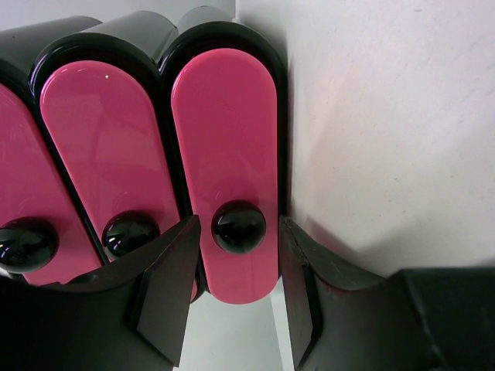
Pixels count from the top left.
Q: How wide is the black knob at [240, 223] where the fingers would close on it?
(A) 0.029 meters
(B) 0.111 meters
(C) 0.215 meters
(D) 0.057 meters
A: (A) 0.029 meters
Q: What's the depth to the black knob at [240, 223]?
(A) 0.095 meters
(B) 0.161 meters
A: (B) 0.161 meters
